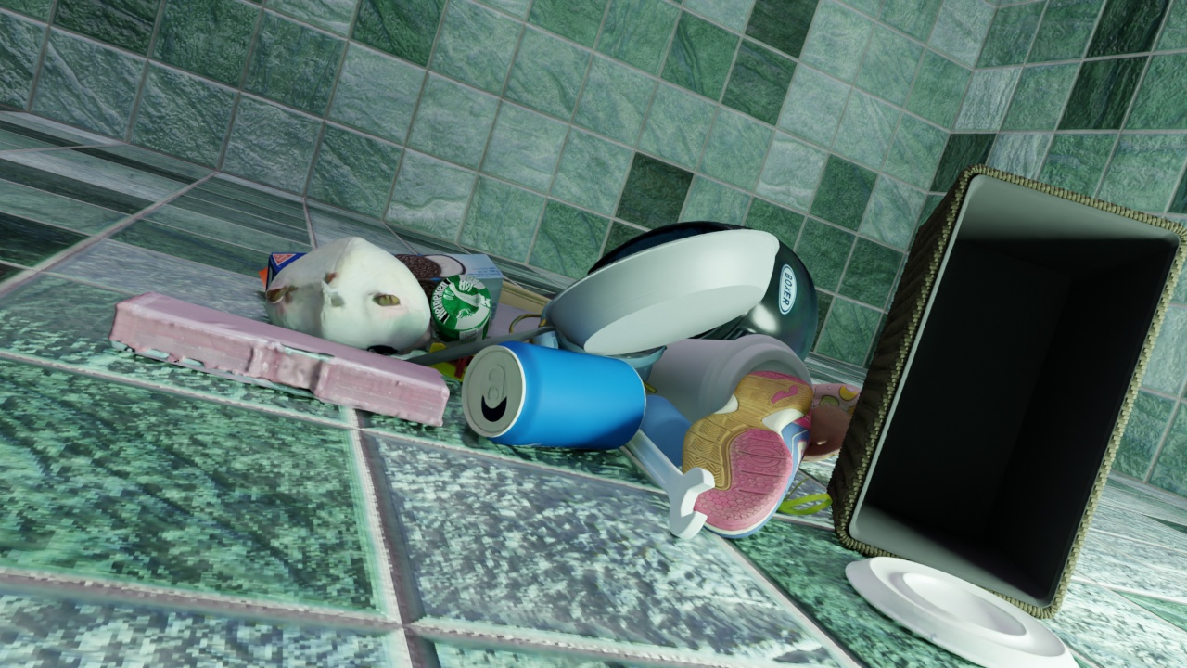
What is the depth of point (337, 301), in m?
0.70
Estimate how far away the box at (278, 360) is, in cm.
62.9
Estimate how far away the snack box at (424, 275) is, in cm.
84.7
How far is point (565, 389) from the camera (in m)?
0.65
